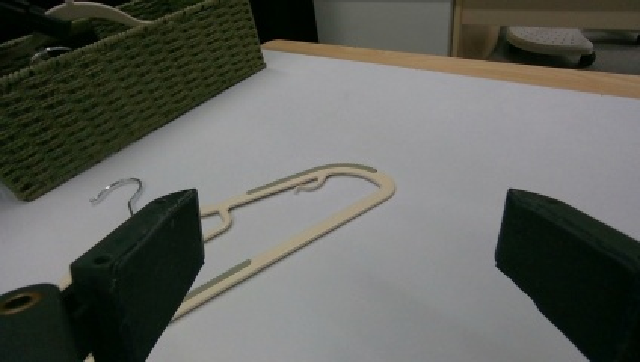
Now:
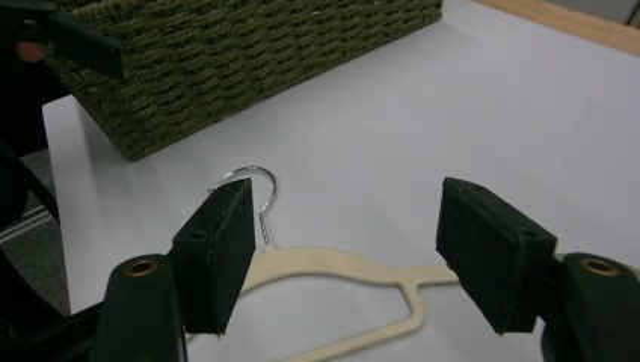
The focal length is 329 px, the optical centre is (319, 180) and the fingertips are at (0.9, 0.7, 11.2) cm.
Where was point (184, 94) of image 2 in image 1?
[65, 141]
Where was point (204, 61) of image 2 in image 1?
[76, 115]
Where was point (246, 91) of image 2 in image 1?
[119, 135]
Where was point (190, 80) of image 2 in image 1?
[68, 130]
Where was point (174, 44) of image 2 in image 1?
[48, 106]
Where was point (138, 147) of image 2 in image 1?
[30, 188]
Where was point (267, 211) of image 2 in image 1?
[135, 200]
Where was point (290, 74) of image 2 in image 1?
[153, 119]
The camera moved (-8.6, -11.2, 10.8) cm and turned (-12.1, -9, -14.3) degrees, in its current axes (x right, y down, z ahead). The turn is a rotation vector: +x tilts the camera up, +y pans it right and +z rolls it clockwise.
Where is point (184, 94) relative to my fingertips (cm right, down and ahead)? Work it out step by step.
Match in image 1: (65, 141)
Lens distortion: small
With the camera's turn undone = (65, 141) rotated by (12.1, 9, 14.3) degrees = (150, 21)
Disparity in y = 21 - 94 = -73 px
Pixels from centre = 21 - 180 = -159 px
Depth = (focal length * move down - pixels from centre * move ahead) / disparity = (329 * (-11.2) - (-159) * 10.8) / (-73) = (-3684.8 - (-1717.2)) / (-73) = -1967.6 / (-73) = 27.0 cm
Right of the camera = (x - centre x) * depth / focal length = (184 - 319) * 27.0 / 329 = -11.1 cm
Down from the camera = (y - centre y) * depth / focal length = (94 - 180) * 27.0 / 329 = -7.1 cm
From the fingertips = (right, down, depth) - fingertips = (-11.1, -7.1, 27.0) - (0.9, 0.7, 11.2) = (-12.0, -7.8, 15.8) cm
Would the fingertips close on that exact spot? no
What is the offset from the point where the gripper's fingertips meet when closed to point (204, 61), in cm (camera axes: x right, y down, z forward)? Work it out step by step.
Match in image 1: (76, 115)
Lens distortion: small
With the camera's turn undone = (76, 115) rotated by (12.1, 9, 14.3) degrees = (163, -4)
Disparity in y = -4 - 61 = -65 px
Pixels from centre = -4 - 180 = -184 px
Depth = (focal length * move down - pixels from centre * move ahead) / disparity = (329 * (-11.2) - (-184) * 10.8) / (-65) = (-3684.8 - (-1987.2)) / (-65) = -1697.6 / (-65) = 26.1 cm
Right of the camera = (x - centre x) * depth / focal length = (204 - 319) * 26.1 / 329 = -9.1 cm
Down from the camera = (y - centre y) * depth / focal length = (61 - 180) * 26.1 / 329 = -9.4 cm
From the fingertips = (right, down, depth) - fingertips = (-9.1, -9.4, 26.1) - (0.9, 0.7, 11.2) = (-10.0, -10.1, 14.9) cm
Would the fingertips close on that exact spot? no
